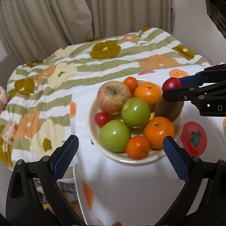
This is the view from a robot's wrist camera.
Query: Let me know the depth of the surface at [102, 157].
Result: about 201 mm
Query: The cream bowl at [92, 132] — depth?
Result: about 201 mm
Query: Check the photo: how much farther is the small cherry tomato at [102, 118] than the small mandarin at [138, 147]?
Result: about 62 mm
